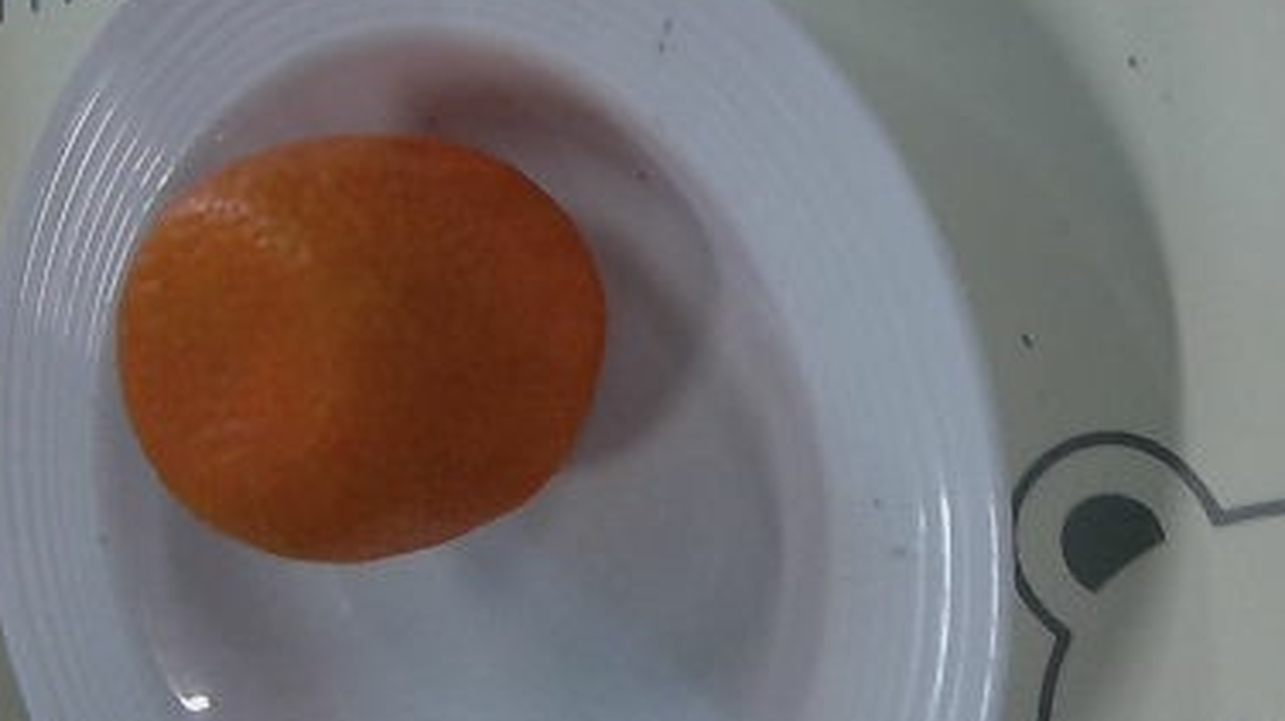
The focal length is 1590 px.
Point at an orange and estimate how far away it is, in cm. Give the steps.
Position in the image: (363, 319)
Endpoints: (117, 348), (599, 348)
Apparent span = 599 - 117 = 482 px
True span: about 7.7 cm
Distance from the camera = focal length * true span / apparent span = 1590 * 7.7 / 482 = 25.4 cm
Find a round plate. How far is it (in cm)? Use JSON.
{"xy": [705, 678], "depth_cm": 28.8}
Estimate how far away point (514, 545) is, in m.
0.31
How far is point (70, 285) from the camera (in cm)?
32.0
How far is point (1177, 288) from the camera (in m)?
0.24
